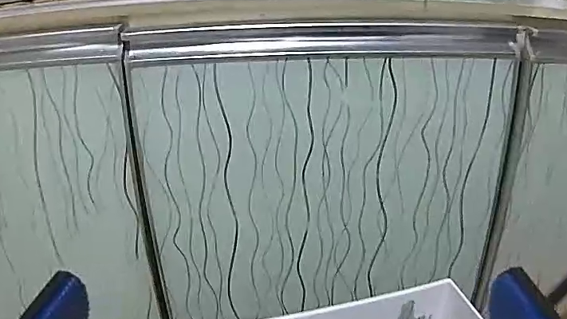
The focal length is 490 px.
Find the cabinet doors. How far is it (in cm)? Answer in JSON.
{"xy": [311, 174], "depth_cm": 57.0}
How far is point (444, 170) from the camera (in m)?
0.573
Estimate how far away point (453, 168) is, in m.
0.572
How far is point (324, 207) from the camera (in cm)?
58.9
